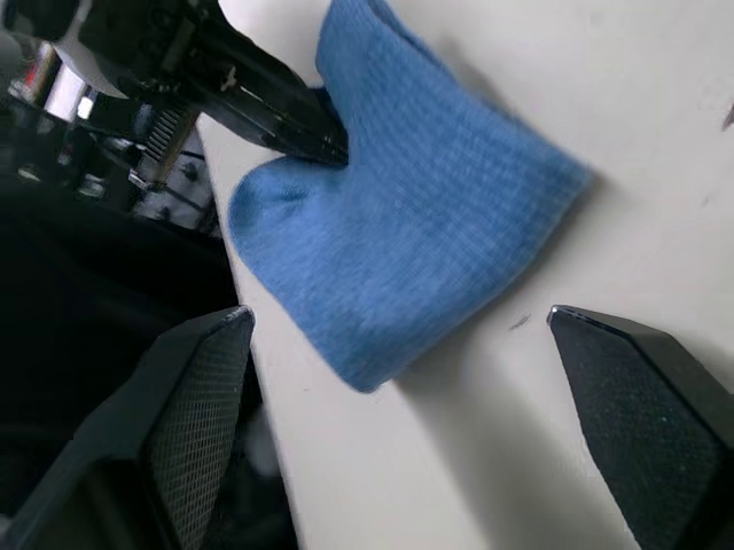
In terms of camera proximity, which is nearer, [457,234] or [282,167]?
[457,234]

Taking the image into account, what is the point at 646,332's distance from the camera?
0.250 feet

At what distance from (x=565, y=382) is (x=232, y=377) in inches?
2.95

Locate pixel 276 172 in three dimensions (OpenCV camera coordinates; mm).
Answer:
(-36, -39, 177)

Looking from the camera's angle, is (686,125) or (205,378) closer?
(205,378)

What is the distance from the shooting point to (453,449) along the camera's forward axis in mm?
121

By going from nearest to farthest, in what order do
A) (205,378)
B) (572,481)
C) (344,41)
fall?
1. (205,378)
2. (572,481)
3. (344,41)

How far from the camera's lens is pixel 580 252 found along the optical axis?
0.106 m

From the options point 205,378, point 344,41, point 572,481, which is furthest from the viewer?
point 344,41

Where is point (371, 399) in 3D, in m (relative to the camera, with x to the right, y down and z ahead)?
(0.001, 0.040, 0.143)

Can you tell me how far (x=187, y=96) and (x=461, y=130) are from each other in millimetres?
112

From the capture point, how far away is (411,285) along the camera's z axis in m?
0.123

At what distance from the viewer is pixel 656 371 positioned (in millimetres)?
67

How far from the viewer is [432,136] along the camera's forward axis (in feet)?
0.402

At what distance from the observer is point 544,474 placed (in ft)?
0.340

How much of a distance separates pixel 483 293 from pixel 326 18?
11.0cm

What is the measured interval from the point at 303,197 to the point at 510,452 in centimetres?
11.3

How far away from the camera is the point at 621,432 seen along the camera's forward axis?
0.076 meters

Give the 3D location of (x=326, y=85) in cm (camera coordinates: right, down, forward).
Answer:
(-1.6, -6.9, 16.5)

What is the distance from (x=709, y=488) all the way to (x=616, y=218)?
6.2cm

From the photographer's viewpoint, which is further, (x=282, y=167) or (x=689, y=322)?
(x=282, y=167)

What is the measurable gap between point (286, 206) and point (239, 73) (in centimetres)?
5.1

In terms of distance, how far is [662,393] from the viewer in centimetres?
6.6
